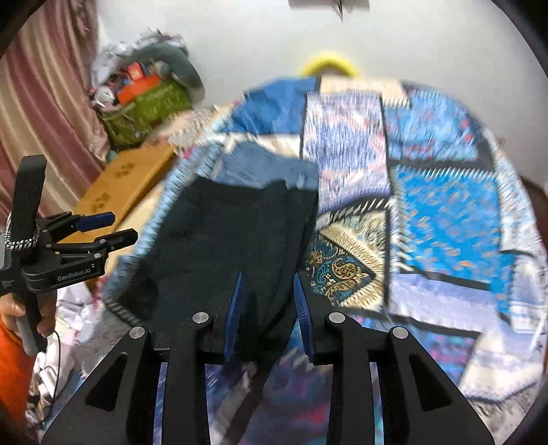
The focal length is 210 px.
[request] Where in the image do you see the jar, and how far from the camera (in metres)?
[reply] jar not visible
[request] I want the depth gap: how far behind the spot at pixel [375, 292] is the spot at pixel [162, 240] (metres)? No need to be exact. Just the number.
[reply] 0.11
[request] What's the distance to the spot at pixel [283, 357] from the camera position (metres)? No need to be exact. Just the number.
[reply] 0.13
